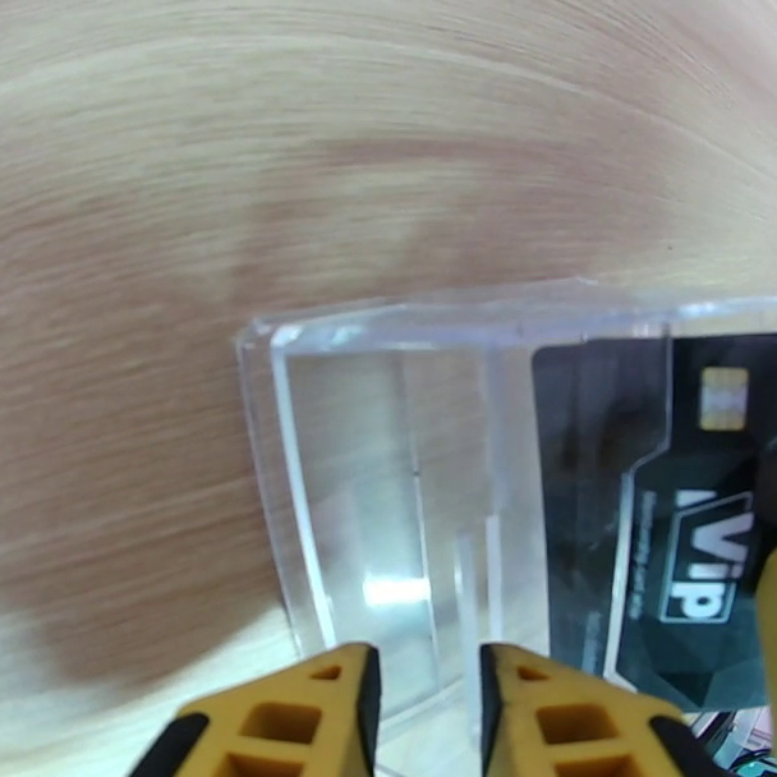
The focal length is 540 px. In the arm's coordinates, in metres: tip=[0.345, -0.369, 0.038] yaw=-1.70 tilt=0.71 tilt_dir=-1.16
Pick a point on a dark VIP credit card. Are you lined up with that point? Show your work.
Dark VIP credit card: at (695, 451)
Going straight down, the gripper lands at: (352, 605)
Offset right in the image ≈ 0.039 m
Offset up in the image ≈ 0.038 m
Image right, in the arm's axes = (cos(yaw), sin(yaw)) = (cos(-1.70), sin(-1.70)) = (-0.129, -0.992)
Image up, in the arm's axes = (-sin(yaw), cos(yaw)) = (0.992, -0.129)
Move = offset right × image right + offset up × image up = 0.039 × (-0.129, -0.992) + 0.038 × (0.992, -0.129) = (0.033, -0.044) m
New position = tip + move = (0.345, -0.369) + (0.033, -0.044) = (0.378, -0.413) m
Length of the move = √(0.033² + (-0.044)²) = 0.055 m
Lined up (within 0.02 m)? 0.055 ≥ 0.02, so no
